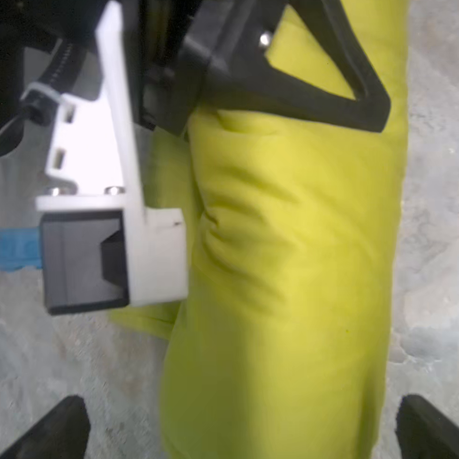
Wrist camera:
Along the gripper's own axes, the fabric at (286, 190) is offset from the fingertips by 1.5 centimeters right, 5.0 centimeters up and 3.9 centimeters forward.
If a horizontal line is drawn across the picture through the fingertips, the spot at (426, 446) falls below it.
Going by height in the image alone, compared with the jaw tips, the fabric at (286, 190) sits higher.
